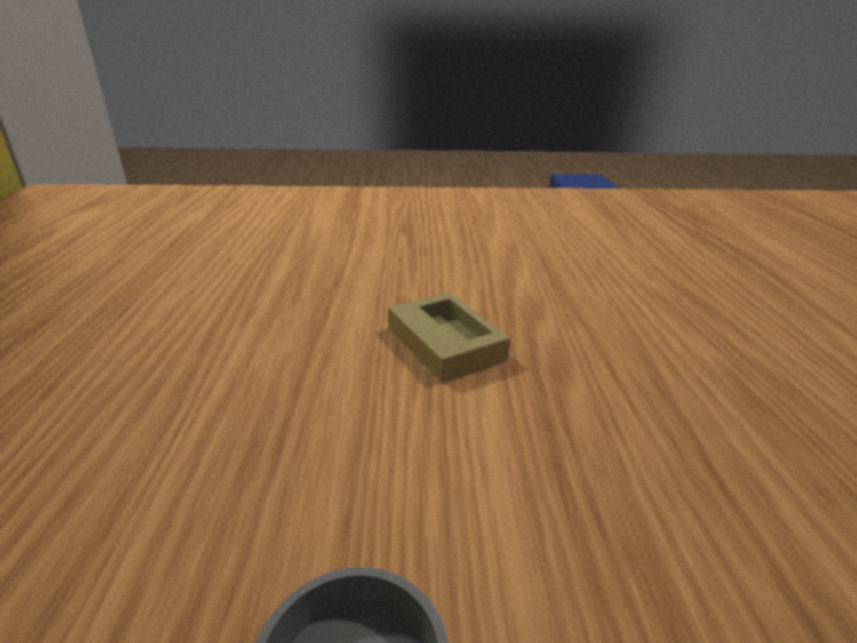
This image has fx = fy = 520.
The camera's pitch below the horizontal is 30°.
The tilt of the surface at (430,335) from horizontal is 1°.
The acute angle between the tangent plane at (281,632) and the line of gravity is 6°.
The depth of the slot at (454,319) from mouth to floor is 1.1 centimeters.
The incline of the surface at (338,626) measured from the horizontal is 0°.
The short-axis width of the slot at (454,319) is 2.4 centimeters.
